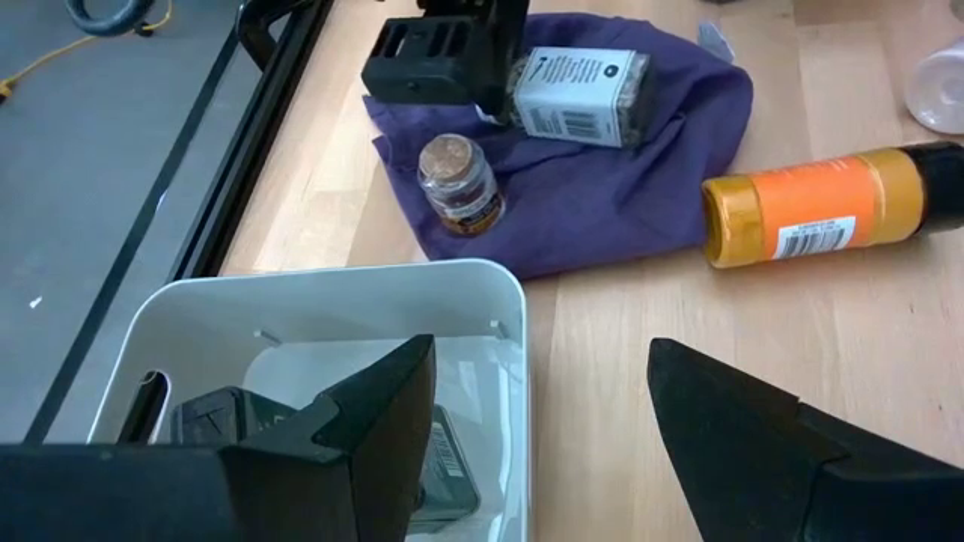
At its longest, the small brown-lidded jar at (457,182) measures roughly 0.06 metres.
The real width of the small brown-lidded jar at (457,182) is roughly 0.04 metres.
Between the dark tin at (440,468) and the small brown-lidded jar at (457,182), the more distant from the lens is the small brown-lidded jar.
